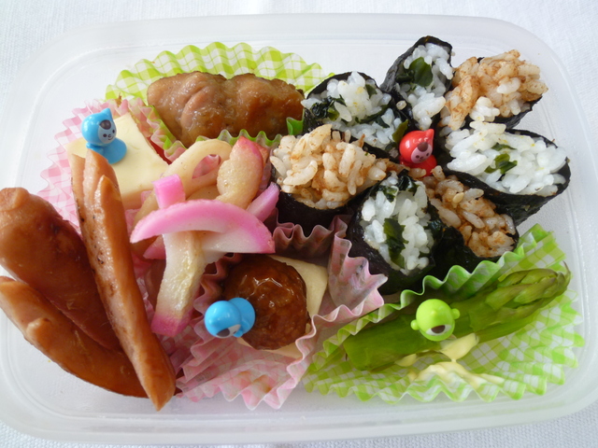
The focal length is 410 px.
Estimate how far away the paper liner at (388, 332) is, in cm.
15.0
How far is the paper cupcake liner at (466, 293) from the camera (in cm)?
15.0
